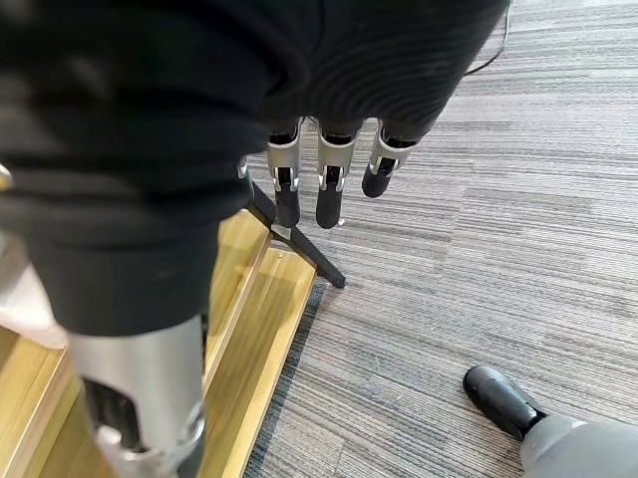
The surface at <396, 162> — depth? 0.131 metres
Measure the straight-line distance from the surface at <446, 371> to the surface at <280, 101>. 0.564 metres
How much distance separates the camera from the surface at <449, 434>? 0.484 metres
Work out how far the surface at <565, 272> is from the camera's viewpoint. 0.505 metres
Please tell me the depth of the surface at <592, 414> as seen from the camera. 0.427 metres
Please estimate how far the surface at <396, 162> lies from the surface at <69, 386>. 0.310 metres
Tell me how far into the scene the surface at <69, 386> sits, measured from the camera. 0.251 metres
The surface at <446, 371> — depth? 0.517 metres
